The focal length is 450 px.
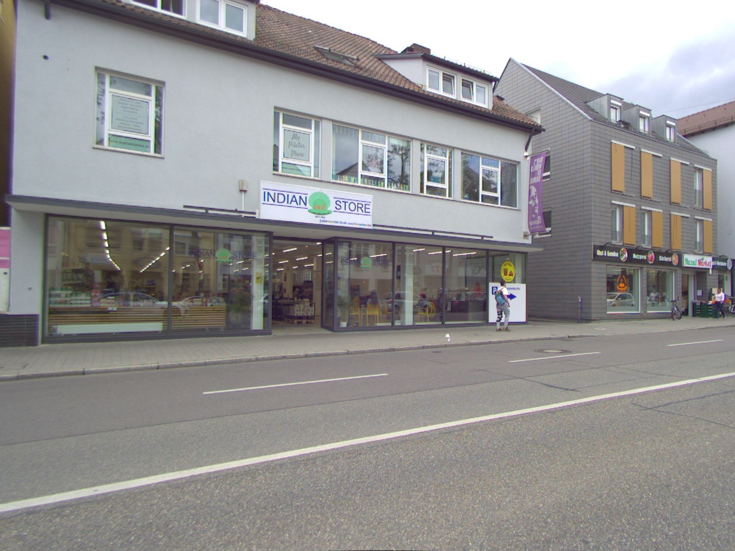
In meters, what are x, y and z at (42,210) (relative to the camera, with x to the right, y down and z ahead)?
(-7.67, -1.47, 11.00)

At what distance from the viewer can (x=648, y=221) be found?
74.8ft

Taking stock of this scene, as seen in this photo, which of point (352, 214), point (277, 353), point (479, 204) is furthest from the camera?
point (479, 204)

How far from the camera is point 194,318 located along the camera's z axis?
13194mm

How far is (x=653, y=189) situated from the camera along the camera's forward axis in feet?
75.9

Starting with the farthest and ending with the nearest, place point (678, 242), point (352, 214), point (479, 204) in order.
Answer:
1. point (678, 242)
2. point (479, 204)
3. point (352, 214)

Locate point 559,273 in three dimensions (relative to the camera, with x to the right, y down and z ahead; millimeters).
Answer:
(9365, -71, 21740)

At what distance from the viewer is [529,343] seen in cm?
1181

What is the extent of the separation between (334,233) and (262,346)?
5239 millimetres

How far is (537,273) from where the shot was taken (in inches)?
904

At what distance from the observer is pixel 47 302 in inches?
460

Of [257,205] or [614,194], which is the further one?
[614,194]

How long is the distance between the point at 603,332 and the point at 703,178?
57.1 ft

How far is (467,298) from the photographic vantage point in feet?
59.3

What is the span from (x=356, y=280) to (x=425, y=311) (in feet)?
26.4

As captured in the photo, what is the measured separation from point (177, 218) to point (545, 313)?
17.7 metres

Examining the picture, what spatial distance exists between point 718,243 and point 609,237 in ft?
40.7

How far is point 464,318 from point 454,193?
468cm

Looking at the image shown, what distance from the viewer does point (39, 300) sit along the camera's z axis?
430 inches

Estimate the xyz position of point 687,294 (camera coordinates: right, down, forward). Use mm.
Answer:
(18704, 1055, 25704)

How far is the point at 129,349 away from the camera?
10090 millimetres

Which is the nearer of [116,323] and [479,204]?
[116,323]

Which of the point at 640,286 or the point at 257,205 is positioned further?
the point at 640,286
